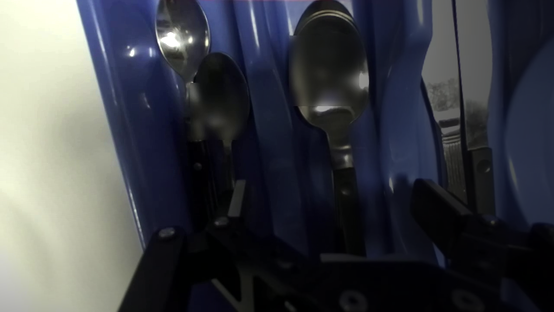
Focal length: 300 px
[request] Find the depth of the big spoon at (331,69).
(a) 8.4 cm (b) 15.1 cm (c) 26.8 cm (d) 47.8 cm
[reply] (b)
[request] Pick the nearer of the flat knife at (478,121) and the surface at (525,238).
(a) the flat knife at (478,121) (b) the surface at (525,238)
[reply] (b)
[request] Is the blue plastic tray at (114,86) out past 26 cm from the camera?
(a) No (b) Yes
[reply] (a)
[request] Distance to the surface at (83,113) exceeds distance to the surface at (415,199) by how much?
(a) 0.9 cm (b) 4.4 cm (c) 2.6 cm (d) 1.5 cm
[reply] (c)
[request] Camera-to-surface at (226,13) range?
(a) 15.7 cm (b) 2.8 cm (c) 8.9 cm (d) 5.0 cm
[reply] (a)
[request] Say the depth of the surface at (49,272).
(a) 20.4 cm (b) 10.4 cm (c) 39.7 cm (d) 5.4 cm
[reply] (a)
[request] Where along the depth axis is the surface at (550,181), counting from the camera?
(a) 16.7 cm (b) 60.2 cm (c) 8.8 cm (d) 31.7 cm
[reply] (a)
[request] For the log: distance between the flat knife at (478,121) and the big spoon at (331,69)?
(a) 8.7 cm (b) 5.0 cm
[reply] (a)
